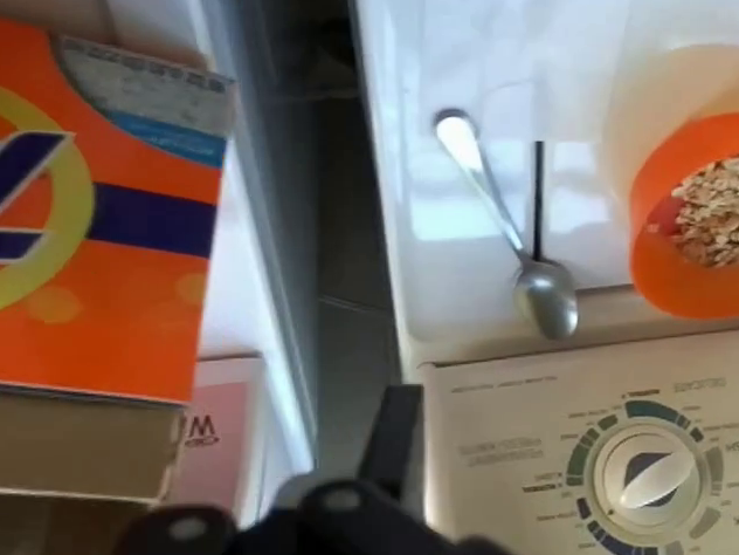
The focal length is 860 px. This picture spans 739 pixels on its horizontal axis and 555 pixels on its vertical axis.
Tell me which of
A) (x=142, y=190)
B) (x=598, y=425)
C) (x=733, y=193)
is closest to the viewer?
(x=142, y=190)

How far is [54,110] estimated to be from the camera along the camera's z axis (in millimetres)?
351

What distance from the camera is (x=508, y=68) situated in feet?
1.34

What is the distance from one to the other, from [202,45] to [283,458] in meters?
0.28

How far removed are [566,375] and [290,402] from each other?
178 millimetres

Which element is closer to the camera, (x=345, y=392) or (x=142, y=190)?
(x=142, y=190)

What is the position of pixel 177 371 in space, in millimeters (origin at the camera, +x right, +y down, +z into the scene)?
(-60, 30, 283)

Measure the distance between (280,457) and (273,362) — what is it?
0.233 feet

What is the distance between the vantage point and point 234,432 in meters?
0.50

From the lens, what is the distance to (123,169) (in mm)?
340

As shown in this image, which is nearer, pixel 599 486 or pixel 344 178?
pixel 599 486

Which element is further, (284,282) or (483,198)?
(284,282)

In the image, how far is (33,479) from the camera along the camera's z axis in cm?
24.6

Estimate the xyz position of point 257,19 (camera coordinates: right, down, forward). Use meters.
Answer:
(-0.067, -0.160, 0.559)

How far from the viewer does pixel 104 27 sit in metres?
0.39

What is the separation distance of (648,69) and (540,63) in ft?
0.18

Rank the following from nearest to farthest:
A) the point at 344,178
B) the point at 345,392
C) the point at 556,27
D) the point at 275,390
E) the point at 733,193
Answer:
1. the point at 556,27
2. the point at 733,193
3. the point at 275,390
4. the point at 345,392
5. the point at 344,178

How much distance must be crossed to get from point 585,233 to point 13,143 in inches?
11.31

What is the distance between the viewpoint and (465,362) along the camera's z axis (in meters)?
0.54

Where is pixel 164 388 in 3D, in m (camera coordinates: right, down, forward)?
(-0.063, 0.035, 0.277)

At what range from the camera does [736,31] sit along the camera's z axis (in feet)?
1.29

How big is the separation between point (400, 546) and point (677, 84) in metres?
0.37

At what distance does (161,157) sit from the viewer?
35.0 centimetres
